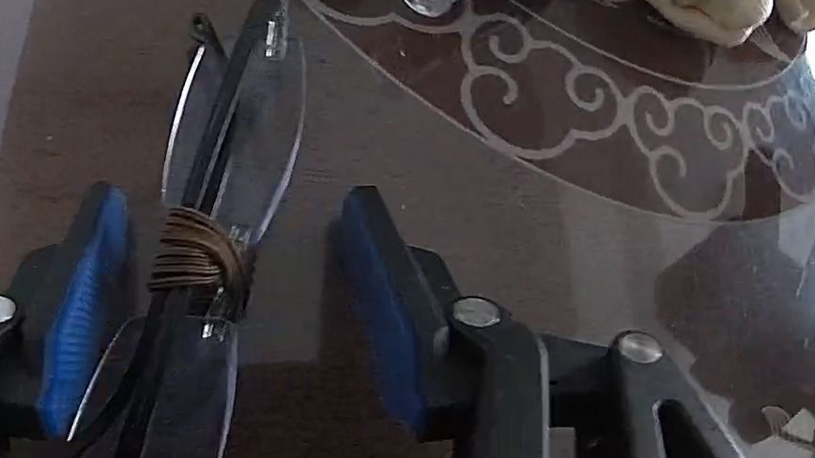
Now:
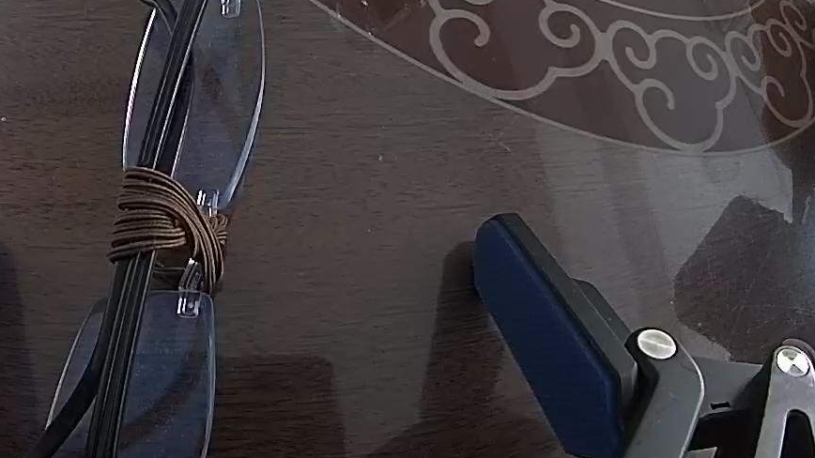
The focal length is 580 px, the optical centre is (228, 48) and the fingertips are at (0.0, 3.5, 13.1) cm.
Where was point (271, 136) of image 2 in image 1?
[303, 178]
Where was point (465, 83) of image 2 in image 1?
[489, 139]
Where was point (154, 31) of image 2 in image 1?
[200, 69]
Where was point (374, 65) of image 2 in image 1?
[405, 115]
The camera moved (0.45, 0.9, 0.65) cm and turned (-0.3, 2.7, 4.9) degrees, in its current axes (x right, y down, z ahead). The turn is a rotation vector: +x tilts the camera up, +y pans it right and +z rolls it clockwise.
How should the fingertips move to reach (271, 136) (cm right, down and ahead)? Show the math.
In image 1: (303, 178)
Lens distortion: too large to triangulate
Depth by eye ≈ 13.3 cm
Right of the camera = (x − centre x) × depth / focal length = (271 − 228) × 13.3 / 580 = 1.0 cm
Down from the camera = (y − centre y) × depth / focal length = (136 − 48) × 13.3 / 580 = 2.0 cm
Offset = (right, down, depth) − fingertips = (1.0, 2.0, 13.3) − (0.0, 3.5, 13.1) = (1.0, -1.5, 0.2) cm
Is that point where the fingertips would close? maybe
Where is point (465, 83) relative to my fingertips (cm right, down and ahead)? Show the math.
In image 1: (489, 139)
Lens distortion: too large to triangulate
Depth by eye ≈ 14.0 cm
Right of the camera ≈ 6.1 cm
Down from the camera ≈ 0.9 cm
Offset = (right, down, depth) − fingertips = (6.1, 0.9, 14.0) − (0.0, 3.5, 13.1) = (6.1, -2.6, 0.9) cm
Is that point where the fingertips would close? no
